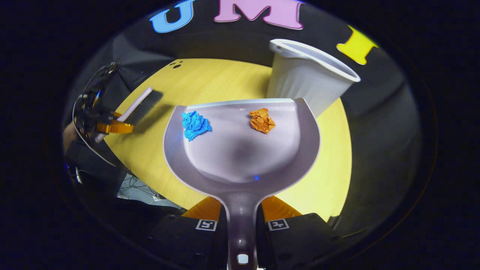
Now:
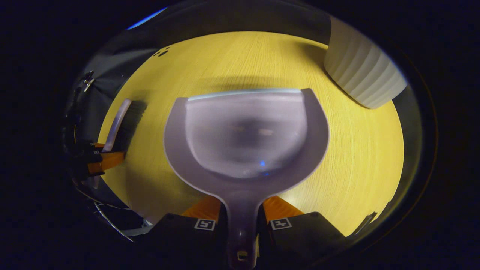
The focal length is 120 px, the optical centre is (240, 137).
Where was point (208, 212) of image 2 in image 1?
on the gripper
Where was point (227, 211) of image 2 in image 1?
on the gripper
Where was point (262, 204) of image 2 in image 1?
on the gripper
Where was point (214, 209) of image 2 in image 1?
on the gripper
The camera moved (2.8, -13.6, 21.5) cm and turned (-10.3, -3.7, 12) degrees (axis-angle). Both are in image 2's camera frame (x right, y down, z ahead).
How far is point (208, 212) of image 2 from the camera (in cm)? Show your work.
Same point in image 1: it moves with the camera, so can't triangulate
Estimated depth ≈ 8.6 cm
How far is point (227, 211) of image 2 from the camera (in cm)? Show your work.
Same point in image 1: it moves with the camera, so can't triangulate
Estimated depth ≈ 9.0 cm
